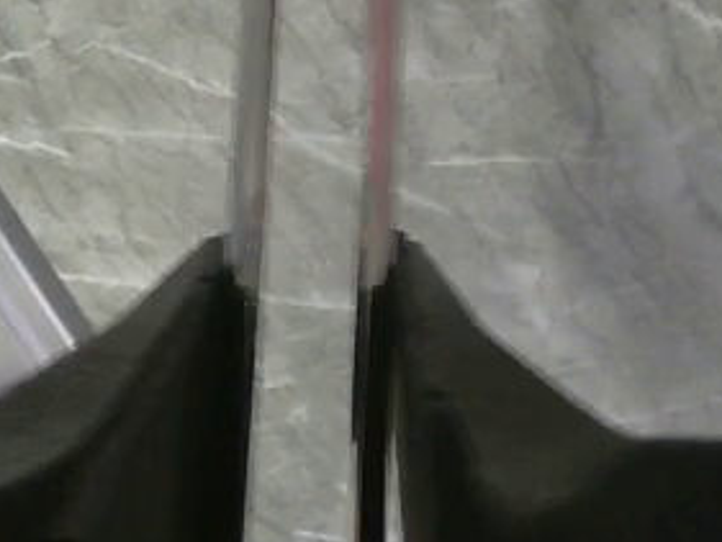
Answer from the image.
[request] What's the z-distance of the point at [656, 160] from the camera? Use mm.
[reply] Roughly 240 millimetres.
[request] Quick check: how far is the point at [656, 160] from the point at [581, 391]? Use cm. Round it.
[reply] Roughly 8 centimetres.
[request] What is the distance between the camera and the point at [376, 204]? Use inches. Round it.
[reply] Roughly 10 inches.
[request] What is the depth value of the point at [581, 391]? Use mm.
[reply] Roughly 288 millimetres.
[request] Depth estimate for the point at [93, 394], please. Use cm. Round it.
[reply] Roughly 9 centimetres.
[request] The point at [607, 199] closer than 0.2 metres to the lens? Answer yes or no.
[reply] No.
